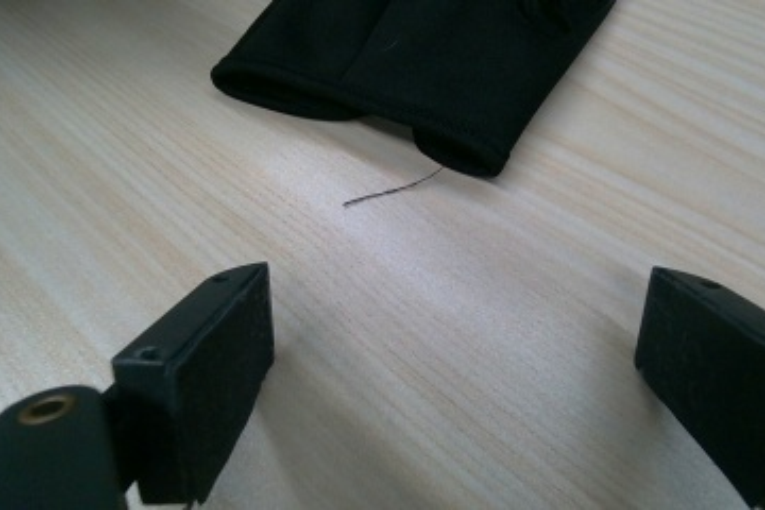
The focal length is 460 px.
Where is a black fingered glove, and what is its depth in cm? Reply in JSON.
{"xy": [449, 66], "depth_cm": 13.0}
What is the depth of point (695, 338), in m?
0.073
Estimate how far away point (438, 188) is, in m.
0.126
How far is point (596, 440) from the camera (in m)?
0.094
